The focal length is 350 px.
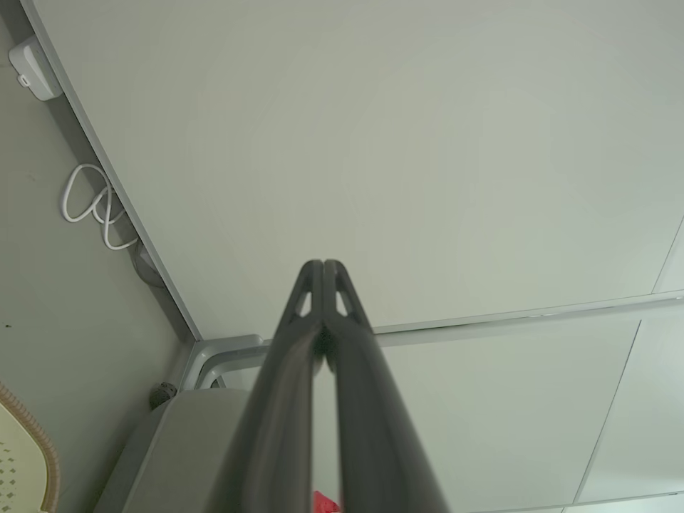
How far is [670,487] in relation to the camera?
4.699 feet

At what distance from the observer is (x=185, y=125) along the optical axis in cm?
63.7

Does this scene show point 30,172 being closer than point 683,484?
Yes

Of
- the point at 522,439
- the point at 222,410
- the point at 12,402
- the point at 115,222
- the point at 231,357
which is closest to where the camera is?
the point at 12,402

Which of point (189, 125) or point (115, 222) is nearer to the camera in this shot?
point (189, 125)

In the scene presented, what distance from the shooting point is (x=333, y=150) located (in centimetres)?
67.2

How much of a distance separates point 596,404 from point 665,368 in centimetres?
22.4

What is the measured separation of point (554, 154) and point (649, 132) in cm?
18.3

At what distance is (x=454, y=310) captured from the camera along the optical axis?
2.986ft

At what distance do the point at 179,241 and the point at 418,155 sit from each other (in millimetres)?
555

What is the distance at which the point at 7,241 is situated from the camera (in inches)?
20.62

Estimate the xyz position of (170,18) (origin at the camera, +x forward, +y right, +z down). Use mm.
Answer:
(542, -282, -392)

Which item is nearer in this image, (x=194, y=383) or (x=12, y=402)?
(x=12, y=402)

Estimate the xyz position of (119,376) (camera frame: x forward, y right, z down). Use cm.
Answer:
(73.7, -48.1, 26.0)

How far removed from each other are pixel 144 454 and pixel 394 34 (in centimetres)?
85.8

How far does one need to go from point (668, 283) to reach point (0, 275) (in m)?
1.382

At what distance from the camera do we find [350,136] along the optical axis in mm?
657

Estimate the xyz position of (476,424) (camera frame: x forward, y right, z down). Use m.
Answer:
(1.171, 0.445, 0.556)

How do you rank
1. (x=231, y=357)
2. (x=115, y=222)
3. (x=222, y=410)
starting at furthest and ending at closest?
(x=231, y=357) → (x=115, y=222) → (x=222, y=410)

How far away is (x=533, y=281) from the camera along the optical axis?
0.860 metres

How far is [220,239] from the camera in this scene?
0.778 meters

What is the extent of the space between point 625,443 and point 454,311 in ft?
3.117

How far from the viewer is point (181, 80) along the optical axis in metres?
0.594
